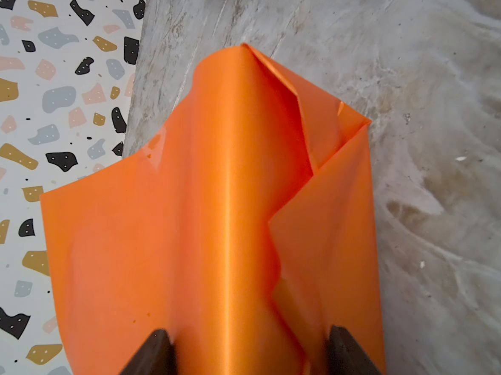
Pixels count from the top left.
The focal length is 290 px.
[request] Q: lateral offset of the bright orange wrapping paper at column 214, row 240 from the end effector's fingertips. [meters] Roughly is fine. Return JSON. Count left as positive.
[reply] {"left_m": 0.01}
